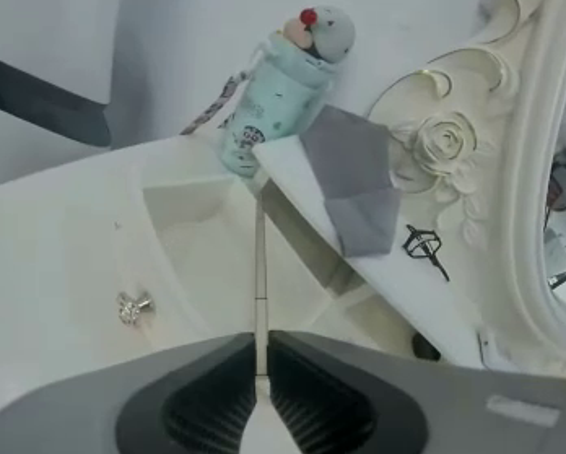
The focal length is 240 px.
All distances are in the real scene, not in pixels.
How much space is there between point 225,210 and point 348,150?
14.0 cm

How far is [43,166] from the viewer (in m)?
0.278

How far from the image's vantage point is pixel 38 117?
23.2 centimetres

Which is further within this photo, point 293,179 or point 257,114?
point 257,114

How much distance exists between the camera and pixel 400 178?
280 mm

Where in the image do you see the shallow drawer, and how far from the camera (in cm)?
[189, 231], 22.3 cm

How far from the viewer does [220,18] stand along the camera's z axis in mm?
318

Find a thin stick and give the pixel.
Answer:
(259,277)

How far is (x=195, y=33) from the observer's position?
1.156ft

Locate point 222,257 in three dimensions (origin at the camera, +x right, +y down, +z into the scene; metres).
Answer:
(-0.058, 0.030, 0.229)

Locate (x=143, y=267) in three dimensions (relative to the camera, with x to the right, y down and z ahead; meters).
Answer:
(-0.082, 0.025, 0.132)

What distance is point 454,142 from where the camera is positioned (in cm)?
22.0

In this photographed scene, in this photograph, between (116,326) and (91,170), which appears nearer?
(116,326)

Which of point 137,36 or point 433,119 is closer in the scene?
point 433,119

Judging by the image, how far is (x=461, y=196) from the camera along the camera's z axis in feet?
0.832

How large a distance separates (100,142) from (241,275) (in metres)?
0.423

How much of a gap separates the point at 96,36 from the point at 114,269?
0.374 meters

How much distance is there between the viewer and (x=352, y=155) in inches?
9.51

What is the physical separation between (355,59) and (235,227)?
24.4cm
